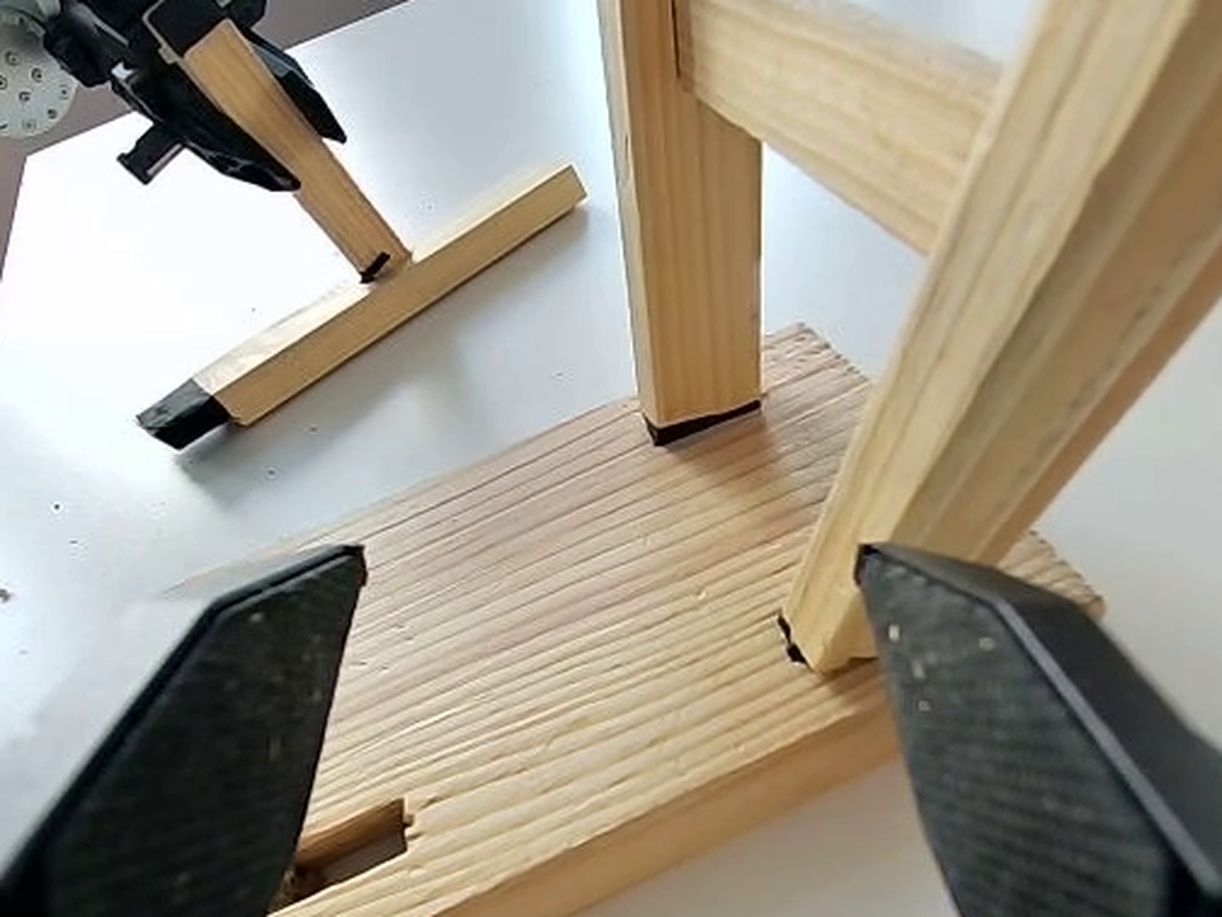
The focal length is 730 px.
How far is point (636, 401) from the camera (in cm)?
24.2
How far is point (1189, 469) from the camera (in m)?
0.207
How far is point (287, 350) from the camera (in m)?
0.319
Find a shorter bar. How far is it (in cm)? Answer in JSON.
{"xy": [287, 360], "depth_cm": 32.0}
